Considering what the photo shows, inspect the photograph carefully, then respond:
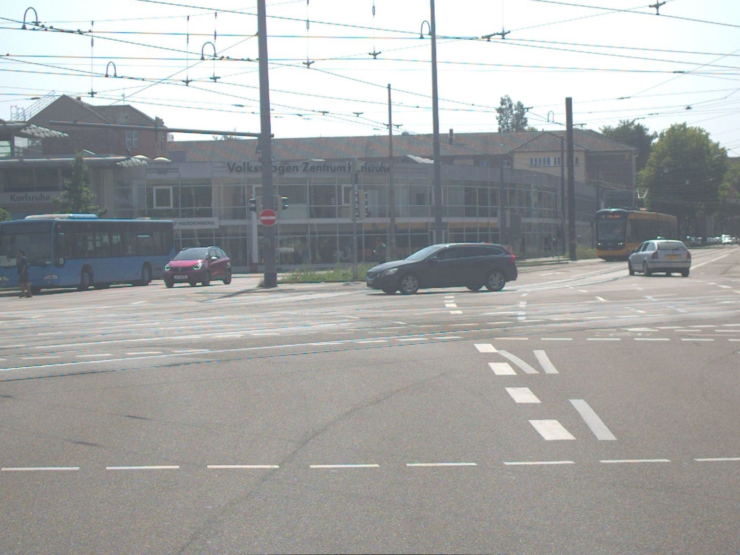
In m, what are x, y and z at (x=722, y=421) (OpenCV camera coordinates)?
(3.13, 1.27, 14.11)

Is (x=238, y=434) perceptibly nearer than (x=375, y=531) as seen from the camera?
No

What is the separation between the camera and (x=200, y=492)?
400 inches

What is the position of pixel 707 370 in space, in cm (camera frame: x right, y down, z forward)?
(405, 111, 1905)

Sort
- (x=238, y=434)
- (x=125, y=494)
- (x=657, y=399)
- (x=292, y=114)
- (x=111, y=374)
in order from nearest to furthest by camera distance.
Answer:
(x=125, y=494)
(x=238, y=434)
(x=657, y=399)
(x=111, y=374)
(x=292, y=114)

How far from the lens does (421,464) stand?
11.5 meters

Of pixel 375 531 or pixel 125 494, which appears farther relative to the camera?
pixel 125 494

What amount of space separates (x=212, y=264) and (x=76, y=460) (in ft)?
166

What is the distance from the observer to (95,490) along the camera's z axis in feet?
33.1

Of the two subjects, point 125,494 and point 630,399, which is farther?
point 630,399

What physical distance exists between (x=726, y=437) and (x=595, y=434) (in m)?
1.08

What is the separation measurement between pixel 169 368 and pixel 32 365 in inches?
81.6

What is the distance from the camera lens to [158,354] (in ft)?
71.4

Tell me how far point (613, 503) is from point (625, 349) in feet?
40.7

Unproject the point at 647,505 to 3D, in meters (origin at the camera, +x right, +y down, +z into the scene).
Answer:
(1.68, 1.38, 9.64)

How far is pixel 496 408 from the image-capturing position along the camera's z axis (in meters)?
15.3

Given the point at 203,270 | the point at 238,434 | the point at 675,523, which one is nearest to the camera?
the point at 675,523

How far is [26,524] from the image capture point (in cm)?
885

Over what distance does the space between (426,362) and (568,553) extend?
12.0 m

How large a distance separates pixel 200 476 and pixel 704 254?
52843 millimetres

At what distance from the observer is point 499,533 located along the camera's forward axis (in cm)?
865

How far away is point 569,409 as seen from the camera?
1519 centimetres

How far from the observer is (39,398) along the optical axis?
15.8 metres
